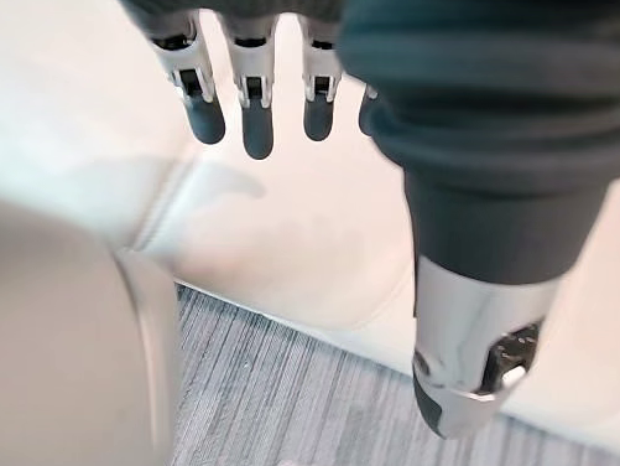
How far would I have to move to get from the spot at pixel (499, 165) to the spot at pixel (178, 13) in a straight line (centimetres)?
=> 7.0 centimetres.
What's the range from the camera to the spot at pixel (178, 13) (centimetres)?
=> 7.8 centimetres.
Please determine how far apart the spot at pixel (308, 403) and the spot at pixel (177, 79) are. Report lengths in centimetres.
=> 59.4 centimetres.
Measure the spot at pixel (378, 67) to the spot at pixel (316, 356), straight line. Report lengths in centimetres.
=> 61.9 centimetres.
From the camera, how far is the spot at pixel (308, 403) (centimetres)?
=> 62.3 centimetres.
